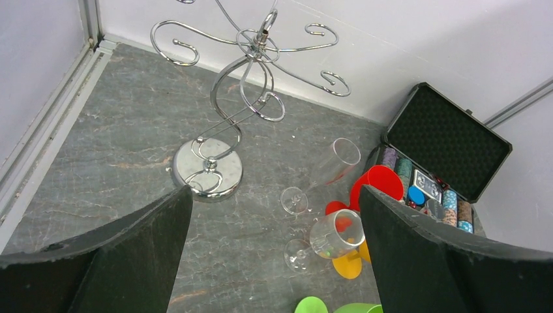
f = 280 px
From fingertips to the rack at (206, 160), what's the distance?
424 mm.
